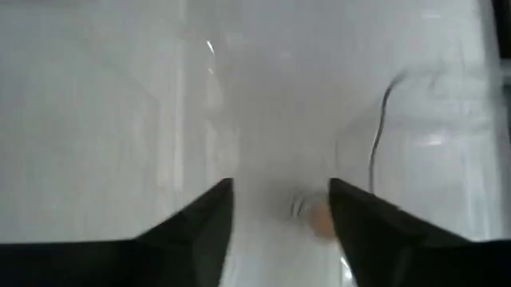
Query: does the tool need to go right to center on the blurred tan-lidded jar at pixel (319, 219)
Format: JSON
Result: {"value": true}
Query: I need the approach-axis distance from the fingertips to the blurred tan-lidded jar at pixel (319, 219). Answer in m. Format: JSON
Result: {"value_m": 0.072}
